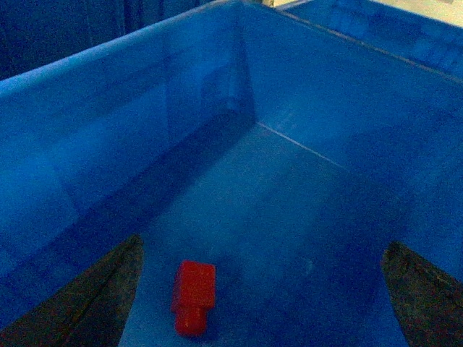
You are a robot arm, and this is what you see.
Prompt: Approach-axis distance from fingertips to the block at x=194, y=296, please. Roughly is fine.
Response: Around 3 inches

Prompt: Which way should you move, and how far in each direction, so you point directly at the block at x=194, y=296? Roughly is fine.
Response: Left 2 inches; down 5 inches

